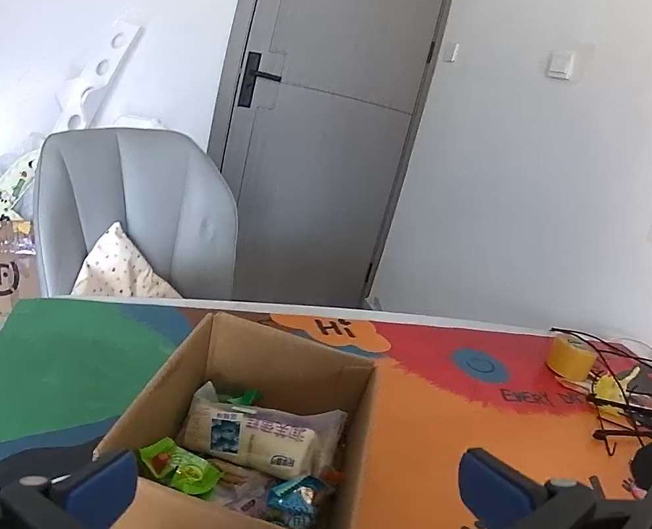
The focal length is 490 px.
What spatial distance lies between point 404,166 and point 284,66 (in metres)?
0.709

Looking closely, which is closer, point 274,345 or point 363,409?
point 363,409

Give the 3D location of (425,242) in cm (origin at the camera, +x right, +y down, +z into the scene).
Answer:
(40.6, -9.6, 199.3)

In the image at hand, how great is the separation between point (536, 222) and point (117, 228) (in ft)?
3.773

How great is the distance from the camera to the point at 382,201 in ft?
7.500

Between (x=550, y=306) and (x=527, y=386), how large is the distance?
71.9cm

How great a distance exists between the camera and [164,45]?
5.673ft

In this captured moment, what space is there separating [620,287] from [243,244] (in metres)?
1.564

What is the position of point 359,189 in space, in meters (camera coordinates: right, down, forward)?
(0.152, -0.343, 2.227)

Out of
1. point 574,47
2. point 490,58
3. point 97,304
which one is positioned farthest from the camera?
point 490,58

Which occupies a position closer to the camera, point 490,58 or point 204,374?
point 204,374

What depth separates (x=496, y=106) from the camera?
1.623m

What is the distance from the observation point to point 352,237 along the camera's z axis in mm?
2318

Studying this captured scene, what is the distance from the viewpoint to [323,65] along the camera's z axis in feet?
6.409

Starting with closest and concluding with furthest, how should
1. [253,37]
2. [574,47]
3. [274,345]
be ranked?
[274,345] → [574,47] → [253,37]

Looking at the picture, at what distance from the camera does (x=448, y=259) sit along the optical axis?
1.819m

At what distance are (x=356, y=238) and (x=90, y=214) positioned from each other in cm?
157.6

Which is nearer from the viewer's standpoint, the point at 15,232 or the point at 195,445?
the point at 195,445

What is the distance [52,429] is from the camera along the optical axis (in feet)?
1.206

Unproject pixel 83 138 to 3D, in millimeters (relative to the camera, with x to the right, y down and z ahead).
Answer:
(-471, -265, 867)

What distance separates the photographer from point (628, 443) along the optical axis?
579 mm

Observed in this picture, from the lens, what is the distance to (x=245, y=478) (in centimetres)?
32.0

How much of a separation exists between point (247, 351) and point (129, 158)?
699 millimetres
